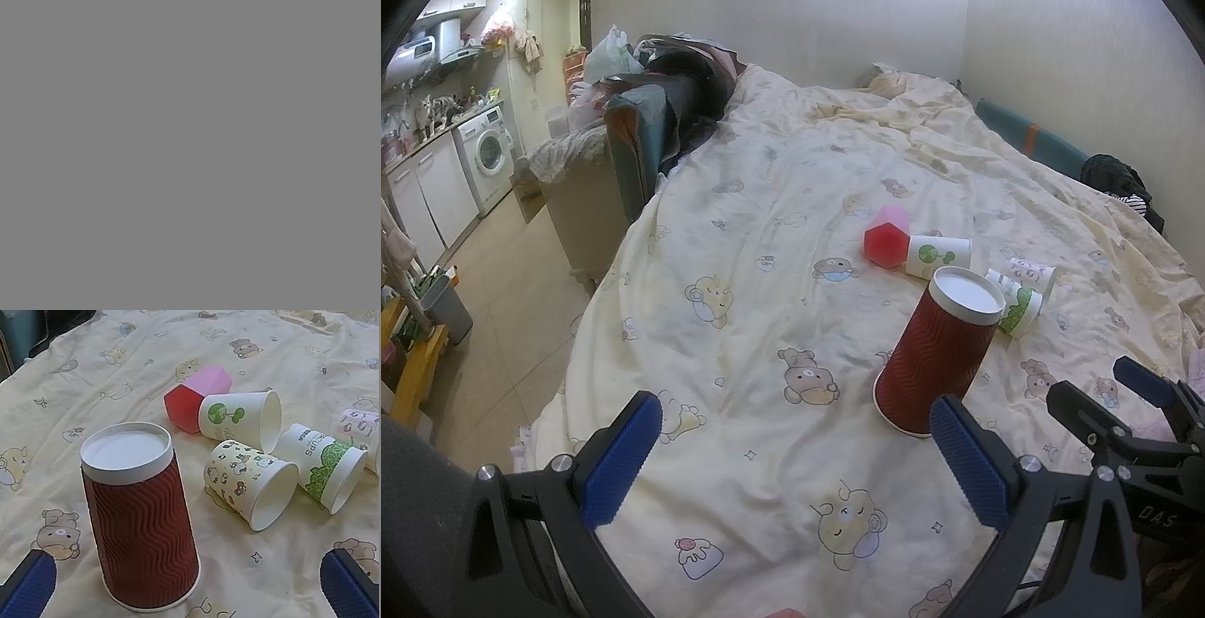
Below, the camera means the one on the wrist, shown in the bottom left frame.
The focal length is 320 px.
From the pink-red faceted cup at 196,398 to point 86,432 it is 15.9 centimeters.
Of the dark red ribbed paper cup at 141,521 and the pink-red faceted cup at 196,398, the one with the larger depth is the pink-red faceted cup.
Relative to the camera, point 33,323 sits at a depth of 62.1 centimeters.
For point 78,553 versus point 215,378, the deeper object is point 215,378.
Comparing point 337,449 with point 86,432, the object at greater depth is point 86,432.
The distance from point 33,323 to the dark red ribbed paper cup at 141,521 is 64.4 centimeters.
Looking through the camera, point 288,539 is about 27.9 centimeters away.
